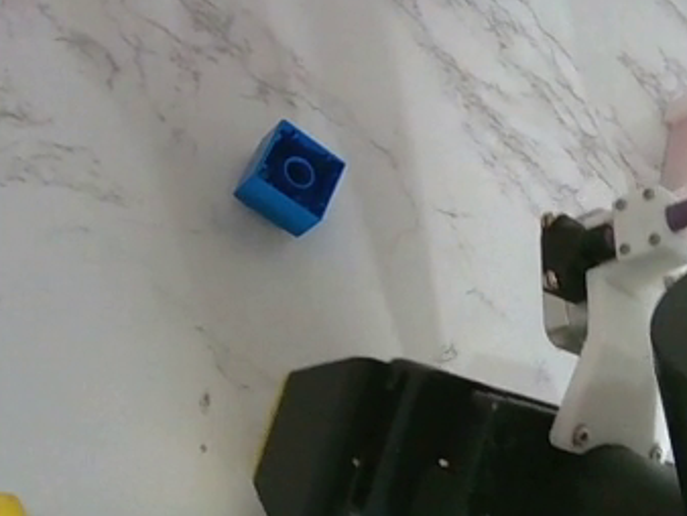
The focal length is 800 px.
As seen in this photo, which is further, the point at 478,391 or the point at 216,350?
the point at 216,350

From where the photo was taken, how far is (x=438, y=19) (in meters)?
0.425

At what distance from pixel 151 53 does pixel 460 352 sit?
0.181 metres

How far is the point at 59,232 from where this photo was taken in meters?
0.283

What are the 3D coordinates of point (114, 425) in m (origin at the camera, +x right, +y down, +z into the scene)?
(-0.075, 0.056, 0.270)

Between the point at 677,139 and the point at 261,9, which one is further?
the point at 677,139

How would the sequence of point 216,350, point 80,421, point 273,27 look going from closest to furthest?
1. point 80,421
2. point 216,350
3. point 273,27

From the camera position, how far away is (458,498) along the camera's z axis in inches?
7.99

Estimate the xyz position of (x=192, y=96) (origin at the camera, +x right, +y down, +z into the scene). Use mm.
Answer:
(-60, -64, 329)

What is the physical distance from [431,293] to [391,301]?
24mm

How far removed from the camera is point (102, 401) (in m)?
0.270

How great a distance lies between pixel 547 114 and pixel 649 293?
0.248 meters

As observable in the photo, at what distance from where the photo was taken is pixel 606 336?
0.216 meters

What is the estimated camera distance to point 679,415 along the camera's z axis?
0.429ft

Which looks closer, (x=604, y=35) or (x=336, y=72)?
(x=336, y=72)

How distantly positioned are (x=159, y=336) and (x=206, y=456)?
1.79 inches

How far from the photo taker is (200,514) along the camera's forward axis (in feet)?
0.899

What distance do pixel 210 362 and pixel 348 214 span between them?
0.095 meters

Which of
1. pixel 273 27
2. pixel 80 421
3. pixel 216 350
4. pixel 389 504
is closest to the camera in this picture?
pixel 389 504

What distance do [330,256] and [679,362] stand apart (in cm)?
22.0

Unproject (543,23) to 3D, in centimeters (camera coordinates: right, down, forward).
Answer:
(12.2, -14.2, 47.7)

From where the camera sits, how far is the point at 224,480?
0.283 m

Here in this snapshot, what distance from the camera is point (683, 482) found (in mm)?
140
